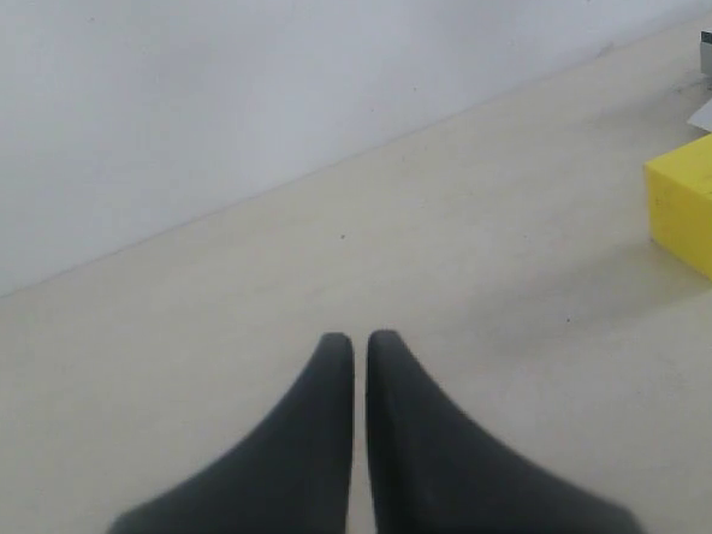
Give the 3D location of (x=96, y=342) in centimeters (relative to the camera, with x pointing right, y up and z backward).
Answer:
(-22.7, -6.5, -51.3)

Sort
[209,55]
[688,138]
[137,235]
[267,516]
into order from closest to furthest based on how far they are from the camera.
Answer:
[267,516] → [688,138] → [209,55] → [137,235]

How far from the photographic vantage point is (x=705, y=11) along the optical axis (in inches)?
26.01

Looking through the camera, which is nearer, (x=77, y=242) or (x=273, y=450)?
(x=273, y=450)

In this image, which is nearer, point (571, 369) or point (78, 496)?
point (571, 369)

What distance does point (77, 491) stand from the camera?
1.248 feet

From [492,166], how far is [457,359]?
0.781 feet

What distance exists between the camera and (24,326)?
1.902 ft

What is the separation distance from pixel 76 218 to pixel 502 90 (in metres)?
0.495

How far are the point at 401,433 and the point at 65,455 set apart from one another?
406 mm

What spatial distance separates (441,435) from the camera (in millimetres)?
78

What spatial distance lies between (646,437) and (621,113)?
35.6 centimetres

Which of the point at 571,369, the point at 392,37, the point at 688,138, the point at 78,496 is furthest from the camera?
the point at 392,37

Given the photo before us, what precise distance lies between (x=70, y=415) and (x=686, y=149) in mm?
466

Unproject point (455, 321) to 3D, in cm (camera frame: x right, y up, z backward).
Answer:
(6.7, -3.7, -39.2)

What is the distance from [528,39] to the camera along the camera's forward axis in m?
0.640

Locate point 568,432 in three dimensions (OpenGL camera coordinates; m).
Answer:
(0.108, -0.084, -0.303)

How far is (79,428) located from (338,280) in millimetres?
218

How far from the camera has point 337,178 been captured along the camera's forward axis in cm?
62.1

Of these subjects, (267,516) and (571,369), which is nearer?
(267,516)

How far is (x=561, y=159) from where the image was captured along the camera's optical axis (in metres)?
0.511

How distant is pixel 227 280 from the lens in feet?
1.724

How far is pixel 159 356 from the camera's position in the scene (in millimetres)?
468
